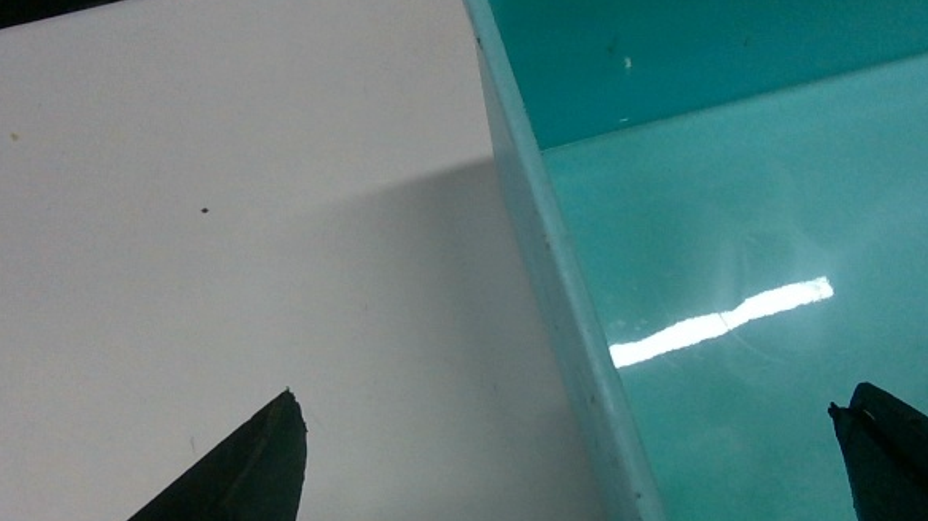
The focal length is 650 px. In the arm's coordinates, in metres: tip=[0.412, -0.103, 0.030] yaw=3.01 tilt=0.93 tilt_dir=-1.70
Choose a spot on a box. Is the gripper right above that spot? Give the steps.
Box: at (760, 196)
Where the gripper would land: (576, 420)
Offset right in the picture ≈ 0.071 m
Offset up in the picture ≈ 0.087 m
Picture right, in the arm's axes = (cos(yaw), sin(yaw)) = (cos(3.01), sin(3.01)) = (-0.991, 0.131)
Picture up, in the arm's axes = (-sin(yaw), cos(yaw)) = (-0.131, -0.991)
Move = offset right * picture right + offset up * picture up = 0.071 * (-0.991, 0.131) + 0.087 * (-0.131, -0.991) = (-0.082, -0.077) m
New position = tip + move = (0.412, -0.103) + (-0.082, -0.077) = (0.330, -0.180) m
Distance to move = sqrt((-0.082)^2 + (-0.077)^2) = 0.112 m
Lined up (within 0.02 m)? 0.112 >= 0.02, so no
